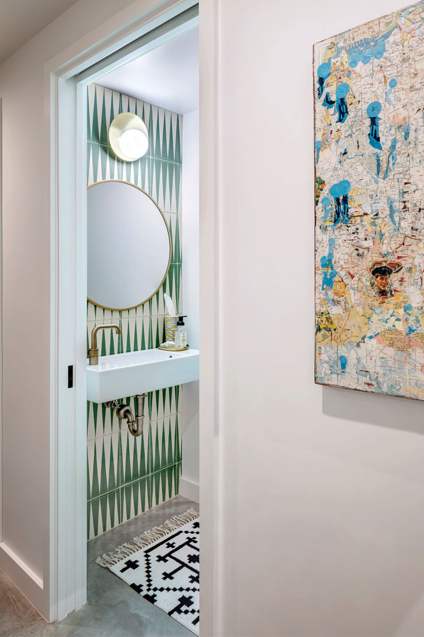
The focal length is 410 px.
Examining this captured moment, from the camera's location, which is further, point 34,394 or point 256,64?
point 34,394

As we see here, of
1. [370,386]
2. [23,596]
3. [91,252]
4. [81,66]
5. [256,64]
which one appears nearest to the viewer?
[370,386]

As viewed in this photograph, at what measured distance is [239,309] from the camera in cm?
106

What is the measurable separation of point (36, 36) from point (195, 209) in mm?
1249

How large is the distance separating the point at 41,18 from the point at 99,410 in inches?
74.3

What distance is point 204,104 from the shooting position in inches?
43.2

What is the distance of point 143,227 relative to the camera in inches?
102

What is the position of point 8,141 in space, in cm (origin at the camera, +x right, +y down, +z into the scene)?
(-100, -86, 203)

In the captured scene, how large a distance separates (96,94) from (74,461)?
195cm

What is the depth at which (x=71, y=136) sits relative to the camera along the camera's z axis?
1.74m

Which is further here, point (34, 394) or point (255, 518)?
point (34, 394)

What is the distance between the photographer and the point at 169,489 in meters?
2.80

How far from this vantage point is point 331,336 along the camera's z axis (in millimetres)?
876

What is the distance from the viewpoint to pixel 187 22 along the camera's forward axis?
1.27 metres

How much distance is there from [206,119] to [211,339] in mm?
581

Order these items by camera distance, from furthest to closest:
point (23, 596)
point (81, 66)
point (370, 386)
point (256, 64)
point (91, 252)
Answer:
1. point (91, 252)
2. point (23, 596)
3. point (81, 66)
4. point (256, 64)
5. point (370, 386)

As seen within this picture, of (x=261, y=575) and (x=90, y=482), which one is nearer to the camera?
(x=261, y=575)

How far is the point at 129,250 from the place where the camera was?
2.53m

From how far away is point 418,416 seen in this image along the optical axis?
0.79 metres

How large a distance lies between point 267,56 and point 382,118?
0.36m

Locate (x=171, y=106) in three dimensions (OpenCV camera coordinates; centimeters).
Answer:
(-26, -135, 264)

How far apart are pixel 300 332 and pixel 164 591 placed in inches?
65.3

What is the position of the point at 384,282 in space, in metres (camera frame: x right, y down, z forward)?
(0.33, -0.07, 0.80)
